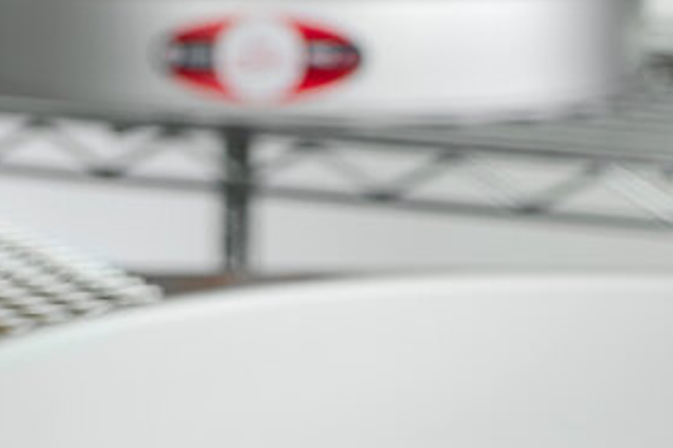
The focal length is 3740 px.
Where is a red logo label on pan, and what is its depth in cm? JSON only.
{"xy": [259, 58], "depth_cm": 159.5}
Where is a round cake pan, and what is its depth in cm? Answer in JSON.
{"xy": [300, 44], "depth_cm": 159.8}
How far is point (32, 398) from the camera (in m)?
1.055
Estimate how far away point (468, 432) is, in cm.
112.4
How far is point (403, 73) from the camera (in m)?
1.603
